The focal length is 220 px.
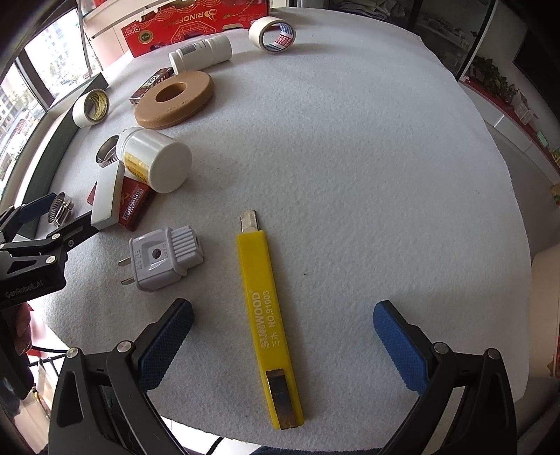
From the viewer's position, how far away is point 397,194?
13.6 cm

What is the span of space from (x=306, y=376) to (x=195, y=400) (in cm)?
6.7

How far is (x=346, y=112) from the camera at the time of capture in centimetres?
16.1

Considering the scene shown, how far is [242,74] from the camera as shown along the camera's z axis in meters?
0.182

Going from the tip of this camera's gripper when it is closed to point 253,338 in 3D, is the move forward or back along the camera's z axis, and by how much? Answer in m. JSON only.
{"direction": "back", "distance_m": 0.028}

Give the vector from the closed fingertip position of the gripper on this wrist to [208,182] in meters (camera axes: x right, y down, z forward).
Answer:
(-0.051, -0.075, 0.008)

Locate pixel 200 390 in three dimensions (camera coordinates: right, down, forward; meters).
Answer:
(-0.047, 0.087, 0.096)

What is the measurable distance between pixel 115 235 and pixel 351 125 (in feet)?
0.674

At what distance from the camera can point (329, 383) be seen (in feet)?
0.325

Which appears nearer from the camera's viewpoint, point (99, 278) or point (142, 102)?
point (99, 278)

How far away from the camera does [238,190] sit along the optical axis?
13.5 cm

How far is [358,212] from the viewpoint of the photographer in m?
0.131

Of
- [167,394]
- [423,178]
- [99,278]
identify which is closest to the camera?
[167,394]

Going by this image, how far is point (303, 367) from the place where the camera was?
10.3 cm

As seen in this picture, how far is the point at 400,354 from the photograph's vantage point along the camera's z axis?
74 mm

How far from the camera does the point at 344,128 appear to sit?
0.504ft

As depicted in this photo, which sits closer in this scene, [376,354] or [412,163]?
[376,354]

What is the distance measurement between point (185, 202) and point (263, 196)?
0.173 feet

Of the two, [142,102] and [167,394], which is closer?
[167,394]

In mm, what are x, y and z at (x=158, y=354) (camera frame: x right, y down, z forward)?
(-52, 48, 70)

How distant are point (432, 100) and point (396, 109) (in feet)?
0.290

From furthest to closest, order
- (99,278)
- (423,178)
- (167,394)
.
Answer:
(423,178), (99,278), (167,394)

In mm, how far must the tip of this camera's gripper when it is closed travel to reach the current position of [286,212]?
53

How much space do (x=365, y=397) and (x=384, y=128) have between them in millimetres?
203

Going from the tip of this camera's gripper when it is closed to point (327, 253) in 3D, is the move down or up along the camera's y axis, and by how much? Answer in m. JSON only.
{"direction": "up", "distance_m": 0.029}

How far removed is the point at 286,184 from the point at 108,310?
0.153 metres

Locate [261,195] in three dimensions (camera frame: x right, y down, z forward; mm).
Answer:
(-13, -28, 134)
